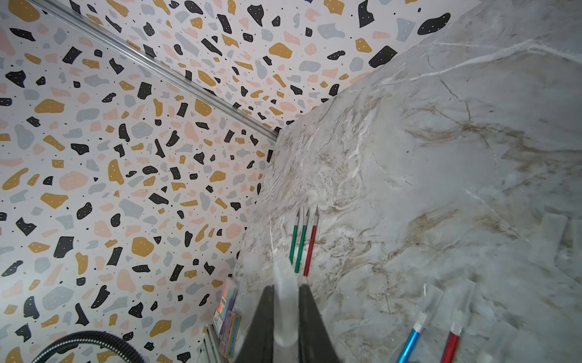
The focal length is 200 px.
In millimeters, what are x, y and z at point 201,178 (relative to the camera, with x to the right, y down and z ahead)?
(-320, -7, 768)

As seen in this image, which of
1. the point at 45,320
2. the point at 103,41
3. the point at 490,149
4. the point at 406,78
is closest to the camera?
the point at 490,149

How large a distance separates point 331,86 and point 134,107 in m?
0.647

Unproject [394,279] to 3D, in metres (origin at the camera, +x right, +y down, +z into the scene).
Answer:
(0.138, 0.118, 0.261)

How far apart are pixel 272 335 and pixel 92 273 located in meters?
0.808

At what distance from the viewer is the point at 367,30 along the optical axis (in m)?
0.411

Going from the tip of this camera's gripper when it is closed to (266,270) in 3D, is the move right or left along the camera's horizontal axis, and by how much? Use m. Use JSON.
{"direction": "left", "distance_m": 0.054}

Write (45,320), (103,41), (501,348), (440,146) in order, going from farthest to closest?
(103,41)
(45,320)
(440,146)
(501,348)

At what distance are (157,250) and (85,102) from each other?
0.484 meters

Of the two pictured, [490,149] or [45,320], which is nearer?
[490,149]

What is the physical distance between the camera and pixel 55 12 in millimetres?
590

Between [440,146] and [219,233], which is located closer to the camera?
[440,146]

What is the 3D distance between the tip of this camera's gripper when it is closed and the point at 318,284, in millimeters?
301

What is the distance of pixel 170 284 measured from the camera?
0.690m

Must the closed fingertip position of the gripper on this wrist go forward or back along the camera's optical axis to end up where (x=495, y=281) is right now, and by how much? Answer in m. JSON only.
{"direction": "forward", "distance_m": 0.091}

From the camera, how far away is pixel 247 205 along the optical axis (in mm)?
839

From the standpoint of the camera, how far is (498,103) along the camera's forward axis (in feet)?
0.775

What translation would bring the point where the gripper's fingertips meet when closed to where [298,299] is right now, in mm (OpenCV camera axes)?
(4, -4, -9)

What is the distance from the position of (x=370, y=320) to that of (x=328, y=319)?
76 mm

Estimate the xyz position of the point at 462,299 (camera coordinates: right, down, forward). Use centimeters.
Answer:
(17.1, 10.9, 19.9)

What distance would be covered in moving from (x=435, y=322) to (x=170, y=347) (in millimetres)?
806

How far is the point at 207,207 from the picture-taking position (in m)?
0.767

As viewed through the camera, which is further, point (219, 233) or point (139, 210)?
point (219, 233)

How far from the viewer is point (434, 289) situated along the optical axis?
0.217 meters

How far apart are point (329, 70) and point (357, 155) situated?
0.251 meters

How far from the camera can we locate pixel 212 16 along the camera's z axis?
1.605ft

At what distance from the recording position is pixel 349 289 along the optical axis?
30.8 centimetres
